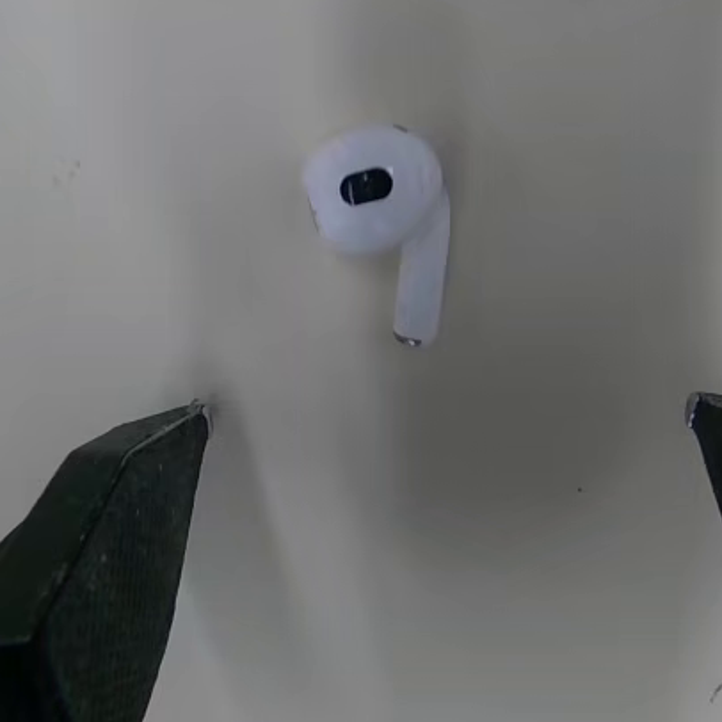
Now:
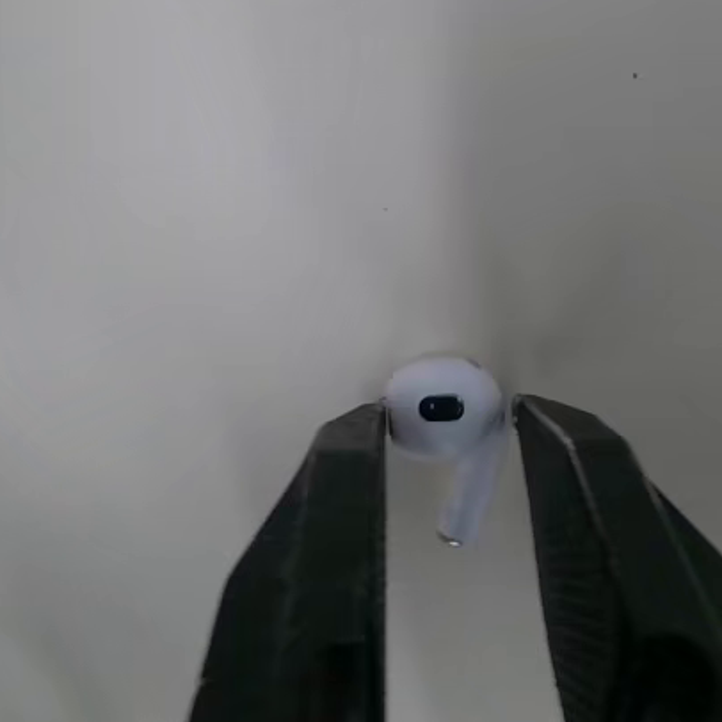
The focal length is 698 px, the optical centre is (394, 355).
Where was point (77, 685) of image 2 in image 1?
out of view
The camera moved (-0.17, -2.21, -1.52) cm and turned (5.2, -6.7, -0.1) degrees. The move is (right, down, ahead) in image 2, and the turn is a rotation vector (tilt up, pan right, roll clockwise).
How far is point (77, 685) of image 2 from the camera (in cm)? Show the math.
Same point in image 1: out of view, so can't triangulate
Depth by eye: about 14.1 cm
